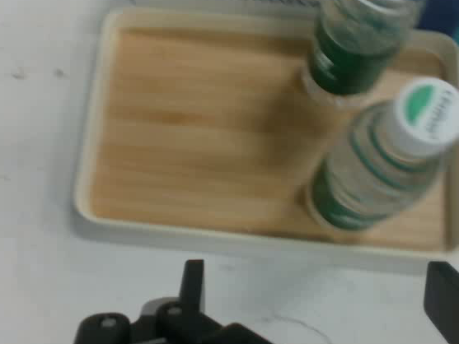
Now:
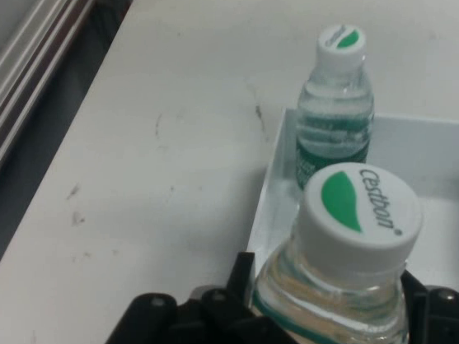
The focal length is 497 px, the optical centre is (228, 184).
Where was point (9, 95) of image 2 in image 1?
out of view
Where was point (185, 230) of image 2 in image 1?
out of view
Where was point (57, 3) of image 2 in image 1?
out of view
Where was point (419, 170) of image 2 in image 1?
out of view
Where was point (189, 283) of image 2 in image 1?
out of view
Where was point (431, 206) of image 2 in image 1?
out of view
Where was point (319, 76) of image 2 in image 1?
out of view
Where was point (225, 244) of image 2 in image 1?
out of view
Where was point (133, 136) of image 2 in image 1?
out of view
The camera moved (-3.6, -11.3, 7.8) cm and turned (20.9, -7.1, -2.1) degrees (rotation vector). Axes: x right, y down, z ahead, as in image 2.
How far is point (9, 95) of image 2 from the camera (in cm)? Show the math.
In image 1: out of view, so can't triangulate
Depth ≈ 69.0 cm
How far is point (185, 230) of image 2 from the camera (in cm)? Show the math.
In image 1: out of view, so can't triangulate
Depth ≈ 47.3 cm
